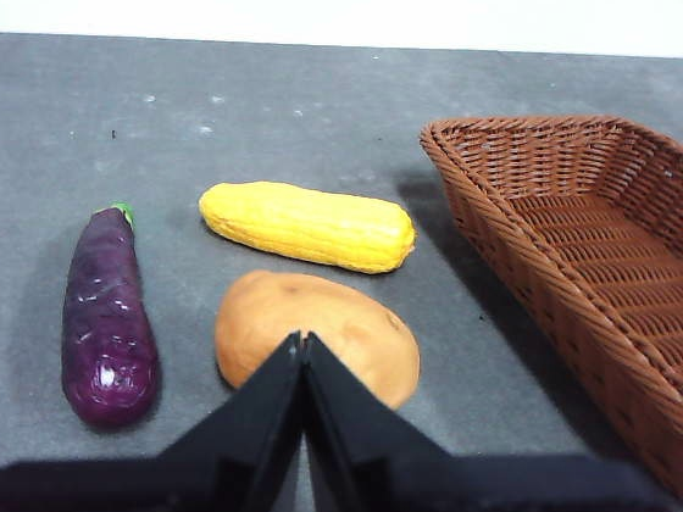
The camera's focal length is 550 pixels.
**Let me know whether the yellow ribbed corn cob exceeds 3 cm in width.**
yes

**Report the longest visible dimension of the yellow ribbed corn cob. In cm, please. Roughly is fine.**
The true length of the yellow ribbed corn cob, not its pixel size, is 14 cm.

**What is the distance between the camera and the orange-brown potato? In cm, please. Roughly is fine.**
Looking through the camera, the orange-brown potato is about 23 cm away.

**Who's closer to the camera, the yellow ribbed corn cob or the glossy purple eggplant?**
Between the yellow ribbed corn cob and the glossy purple eggplant, the one more in the foreground is the glossy purple eggplant.

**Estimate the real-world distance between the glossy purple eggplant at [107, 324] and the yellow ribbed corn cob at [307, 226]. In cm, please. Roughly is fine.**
Going straight from the glossy purple eggplant to the yellow ribbed corn cob covers 13 cm.

